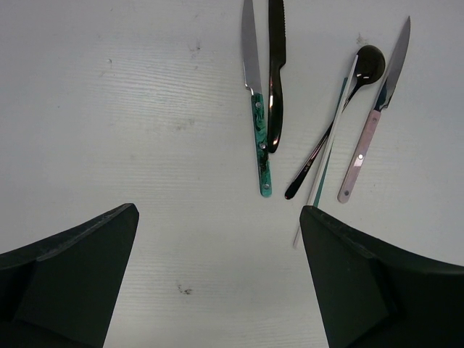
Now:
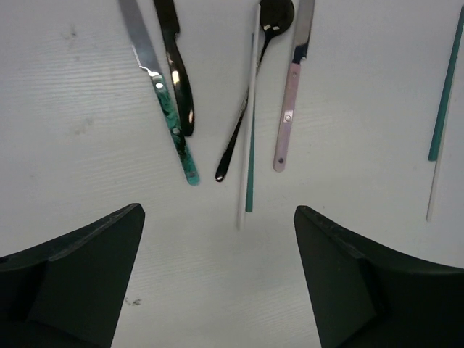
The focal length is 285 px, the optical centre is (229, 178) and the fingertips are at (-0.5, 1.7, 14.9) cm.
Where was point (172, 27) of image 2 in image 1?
[279, 58]
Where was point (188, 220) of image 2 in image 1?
[252, 228]
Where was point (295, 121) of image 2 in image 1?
[366, 161]
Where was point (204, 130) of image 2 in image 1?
[285, 150]
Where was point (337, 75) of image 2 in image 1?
[412, 128]
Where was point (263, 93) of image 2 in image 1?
[343, 130]
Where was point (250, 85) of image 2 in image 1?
[334, 120]
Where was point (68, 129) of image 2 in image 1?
[172, 123]
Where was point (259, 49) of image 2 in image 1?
[349, 91]
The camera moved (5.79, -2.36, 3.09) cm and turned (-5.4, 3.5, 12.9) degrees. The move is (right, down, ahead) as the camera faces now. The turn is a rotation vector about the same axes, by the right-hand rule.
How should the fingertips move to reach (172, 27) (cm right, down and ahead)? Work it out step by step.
In image 1: (279, 58)
Lens distortion: small
Corrected for the turn = (279, 58) rotated by (5.4, -3.5, -12.9) degrees = (231, 19)
Disparity in x = 231 − 172 = 59 px
Pixels from centre = 231 − 229 = 2 px
Depth = (focal length × move right − pixels from centre × move ahead) / disparity = (285 × 5.79 − 2 × 3.09) / 59 = (1650.15 − 6.18) / 59 = 1643.97 / 59 = 27.9 cm
Right of the camera ≈ -5.6 cm
Down from the camera ≈ -15.1 cm
Offset = (right, down, depth) − fingertips = (-5.6, -15.1, 27.9) − (-0.5, 1.7, 14.9) = (-5.1, -16.8, 13.0) cm
Between the fingers? no
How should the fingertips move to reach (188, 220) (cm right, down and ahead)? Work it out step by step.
In image 1: (252, 228)
Lens distortion: small
Corrected for the turn = (252, 228) rotated by (5.4, -3.5, -12.9) degrees = (242, 196)
Disparity in x = 242 − 188 = 54 px
Pixels from centre = 242 − 229 = 13 px
Depth = (focal length × move right − pixels from centre × move ahead) / disparity = (285 × 5.79 − 13 × 3.09) / 54 = (1650.15 − 40.17) / 54 = 1609.98 / 54 = 29.8 cm
Right of the camera = (x − centre x) × depth / focal length = (188 − 229) × 29.8 / 285 = -4.3 cm
Down from the camera = (y − centre y) × depth / focal length = (220 − 178) × 29.8 / 285 = 4.4 cm
Offset = (right, down, depth) − fingertips = (-4.3, 4.4, 29.8) − (-0.5, 1.7, 14.9) = (-3.8, 2.7, 14.9) cm
Between the fingers? no
